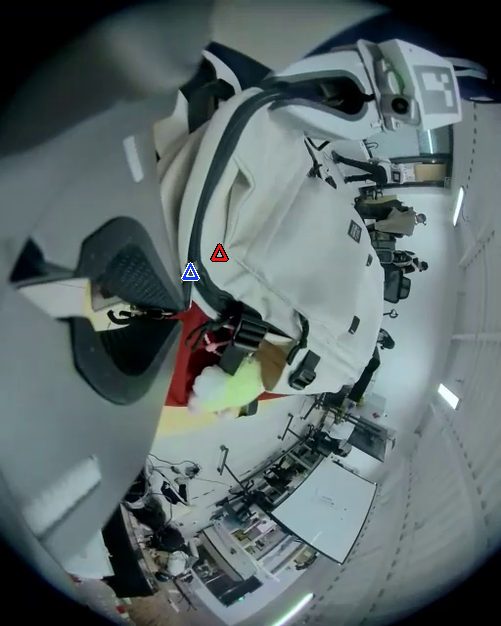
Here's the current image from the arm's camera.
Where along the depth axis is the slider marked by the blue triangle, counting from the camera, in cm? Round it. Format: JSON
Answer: {"estimate_cm": 13}
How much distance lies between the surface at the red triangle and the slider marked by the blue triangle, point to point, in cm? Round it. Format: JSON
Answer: {"estimate_cm": 3}
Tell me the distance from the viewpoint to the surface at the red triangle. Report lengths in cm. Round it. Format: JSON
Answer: {"estimate_cm": 13}
